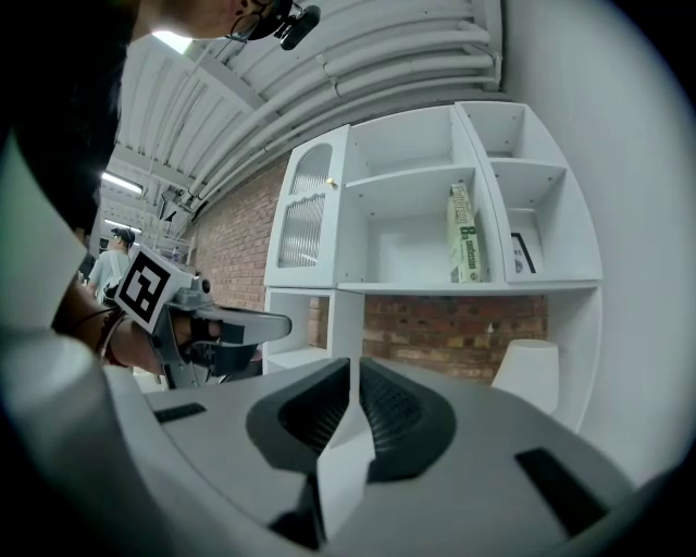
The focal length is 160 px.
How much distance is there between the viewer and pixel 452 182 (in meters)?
0.397

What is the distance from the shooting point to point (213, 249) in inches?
63.64

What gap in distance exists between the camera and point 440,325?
0.582 meters

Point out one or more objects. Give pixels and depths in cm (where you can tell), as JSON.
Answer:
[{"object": "shelf", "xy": [413, 286], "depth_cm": 36.5}, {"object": "ribbed white ceiling", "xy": [358, 65]}]

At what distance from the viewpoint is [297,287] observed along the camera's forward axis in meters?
0.500

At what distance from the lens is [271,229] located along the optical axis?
1133 millimetres

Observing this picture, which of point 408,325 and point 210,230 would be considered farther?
point 210,230

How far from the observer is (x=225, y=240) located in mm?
1483

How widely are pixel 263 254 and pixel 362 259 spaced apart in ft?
2.792

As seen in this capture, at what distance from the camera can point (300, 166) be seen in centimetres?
60.6

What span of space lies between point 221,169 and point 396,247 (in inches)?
80.93

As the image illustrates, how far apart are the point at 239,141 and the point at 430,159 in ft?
5.323

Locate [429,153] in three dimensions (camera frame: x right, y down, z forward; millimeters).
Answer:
(358, -553, 600)

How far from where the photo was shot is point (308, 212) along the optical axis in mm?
529

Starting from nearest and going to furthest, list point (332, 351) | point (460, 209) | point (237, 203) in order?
1. point (460, 209)
2. point (332, 351)
3. point (237, 203)

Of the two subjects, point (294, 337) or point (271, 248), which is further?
point (294, 337)

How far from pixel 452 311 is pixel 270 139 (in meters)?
1.858

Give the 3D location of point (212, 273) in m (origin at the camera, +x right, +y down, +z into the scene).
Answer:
(-1.535, -0.031, 1.530)
